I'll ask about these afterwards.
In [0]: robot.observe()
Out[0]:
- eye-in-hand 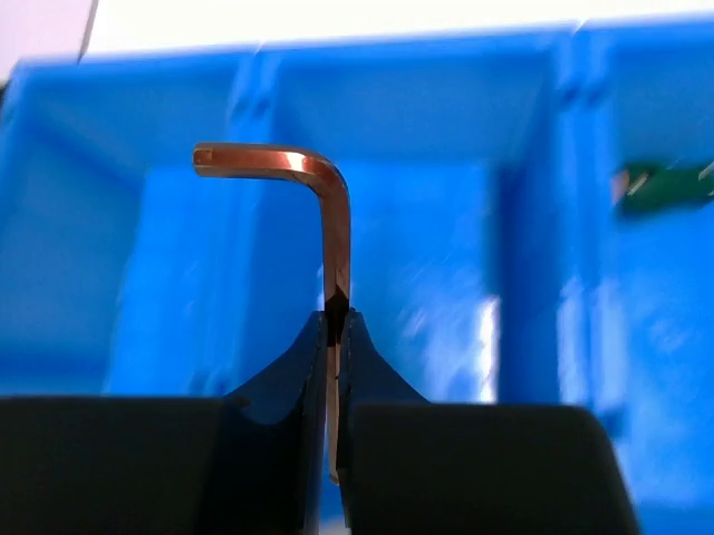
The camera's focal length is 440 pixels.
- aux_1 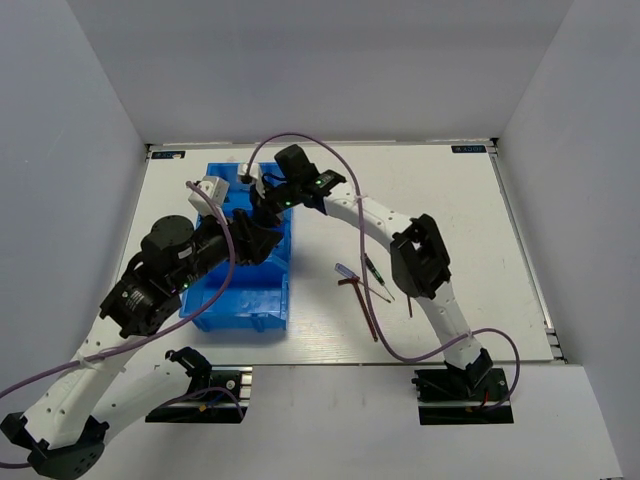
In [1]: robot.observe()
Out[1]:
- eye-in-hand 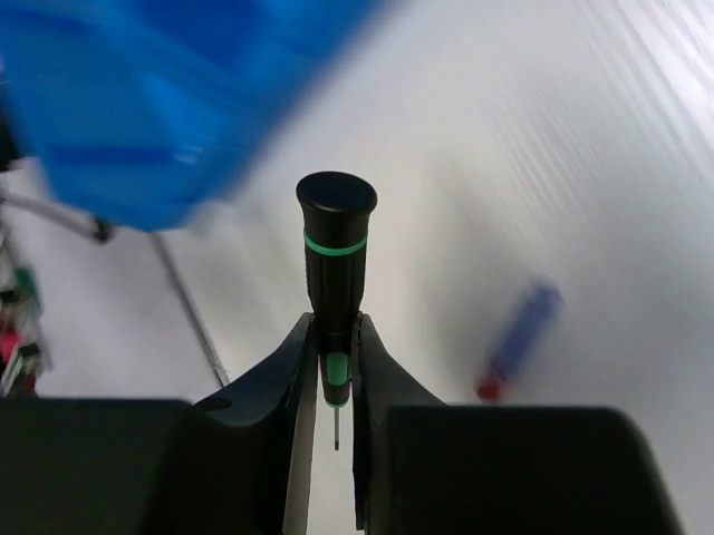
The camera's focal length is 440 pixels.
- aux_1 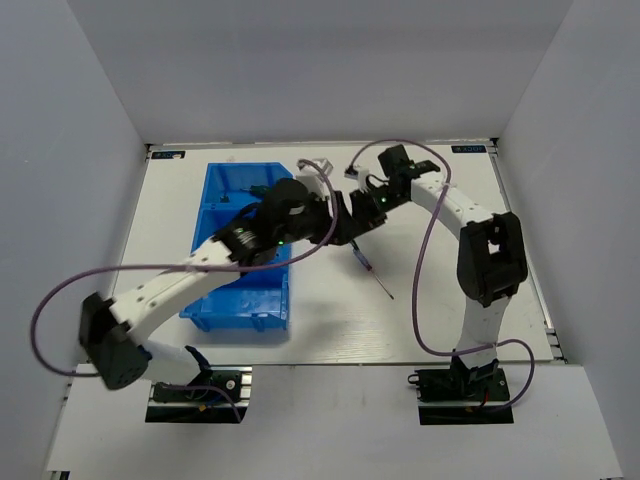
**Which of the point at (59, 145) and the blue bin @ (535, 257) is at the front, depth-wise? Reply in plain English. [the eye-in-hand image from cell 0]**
Between the point at (59, 145) and the blue bin @ (535, 257), the lens is nearest to the blue bin @ (535, 257).

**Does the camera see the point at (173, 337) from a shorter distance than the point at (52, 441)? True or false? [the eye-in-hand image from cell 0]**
false

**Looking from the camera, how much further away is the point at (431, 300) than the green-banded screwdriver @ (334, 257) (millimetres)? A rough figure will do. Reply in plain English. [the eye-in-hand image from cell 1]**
From the viewpoint, the point at (431, 300) is farther than the green-banded screwdriver @ (334, 257) by approximately 156 mm.

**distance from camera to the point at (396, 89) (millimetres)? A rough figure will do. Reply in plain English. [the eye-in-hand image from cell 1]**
Looking through the camera, the point at (396, 89) is about 251 mm away.

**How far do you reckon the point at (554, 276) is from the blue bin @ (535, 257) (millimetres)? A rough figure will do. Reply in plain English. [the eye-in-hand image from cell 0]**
The estimated distance from the blue bin @ (535, 257) to the point at (554, 276) is 41 mm.

